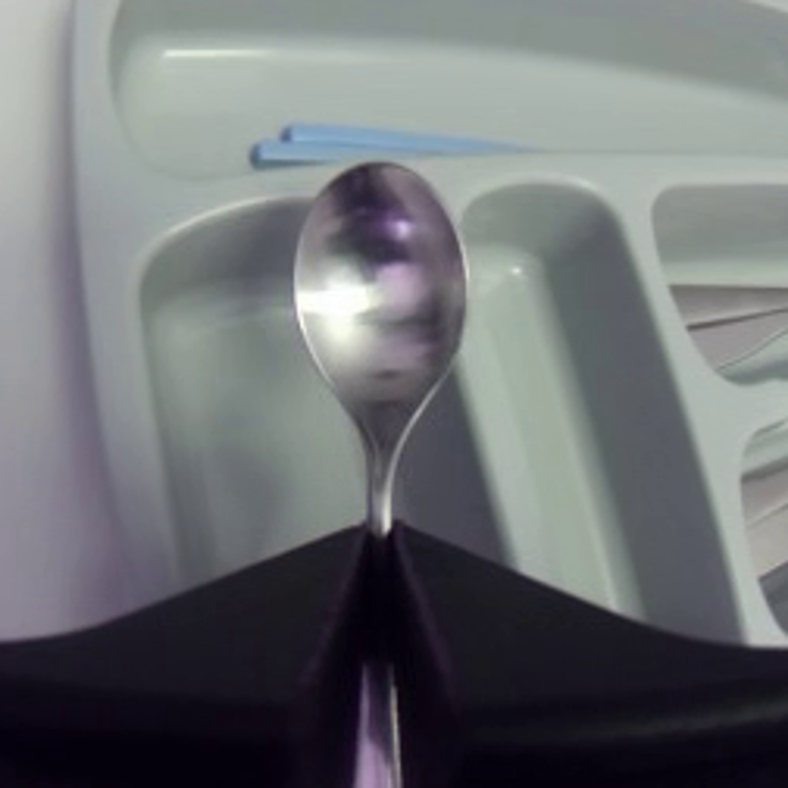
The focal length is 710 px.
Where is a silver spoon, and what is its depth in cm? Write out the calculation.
Location: (376, 276)
Opposite edges: (320, 367), (463, 320)
Span in pixels = √((463 − 320)² + (367 − 320)²) = 151 px
Actual span ≈ 2.2 cm
Depth = focal length × actual span / span in pixels = 710 × 2.2 / 151 = 10.3 cm
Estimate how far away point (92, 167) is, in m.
0.132
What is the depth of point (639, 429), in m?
0.158
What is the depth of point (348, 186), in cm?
10.4
